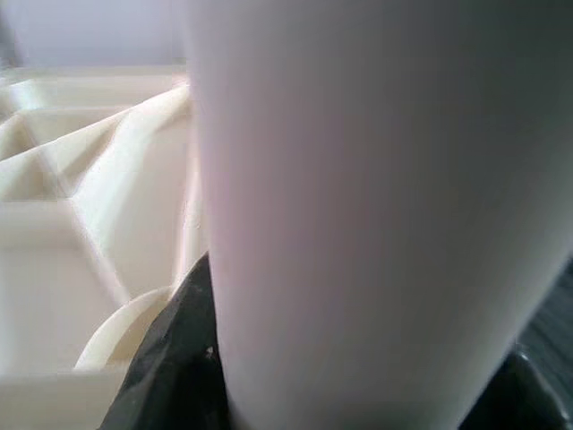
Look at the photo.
pixel (163,326) depth value (centimetres): 6
depth at pixel (301,51) (centimetres): 4
est. distance pixel (252,96) to pixel (163,326) (centimetres): 4
